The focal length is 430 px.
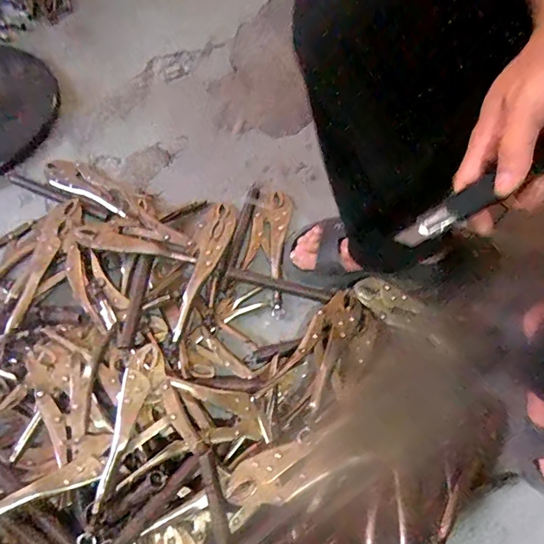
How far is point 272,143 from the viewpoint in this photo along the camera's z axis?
31.88 inches

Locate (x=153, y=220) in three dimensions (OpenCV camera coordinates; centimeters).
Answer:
(-19.8, -8.7, 71.4)

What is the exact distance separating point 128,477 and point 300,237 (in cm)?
42.7

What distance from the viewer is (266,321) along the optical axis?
0.668 m

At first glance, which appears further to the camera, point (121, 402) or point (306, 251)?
point (306, 251)

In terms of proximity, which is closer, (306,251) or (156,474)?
(156,474)

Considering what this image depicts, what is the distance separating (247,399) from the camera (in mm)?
606

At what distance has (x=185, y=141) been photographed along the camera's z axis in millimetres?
829

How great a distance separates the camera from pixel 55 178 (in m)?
0.770

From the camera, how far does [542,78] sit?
0.285 m

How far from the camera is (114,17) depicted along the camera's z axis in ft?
3.358

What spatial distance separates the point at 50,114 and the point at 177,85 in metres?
0.261

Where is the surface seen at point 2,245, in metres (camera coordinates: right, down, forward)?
(-0.443, -0.043, 0.699)

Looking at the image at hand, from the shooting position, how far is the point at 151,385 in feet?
1.865

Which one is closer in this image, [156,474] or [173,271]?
[156,474]

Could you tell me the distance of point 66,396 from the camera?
0.578 metres

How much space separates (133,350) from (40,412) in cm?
13.7

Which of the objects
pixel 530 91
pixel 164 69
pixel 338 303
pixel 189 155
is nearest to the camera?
pixel 530 91

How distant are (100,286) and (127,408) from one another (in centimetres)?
19.4

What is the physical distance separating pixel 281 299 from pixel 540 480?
43.5 centimetres

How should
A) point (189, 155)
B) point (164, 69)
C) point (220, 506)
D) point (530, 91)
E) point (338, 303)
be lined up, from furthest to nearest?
point (164, 69) > point (189, 155) > point (338, 303) > point (220, 506) > point (530, 91)

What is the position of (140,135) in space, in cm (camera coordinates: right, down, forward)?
(-25.6, -26.7, 83.0)

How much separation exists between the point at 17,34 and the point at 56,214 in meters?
0.506
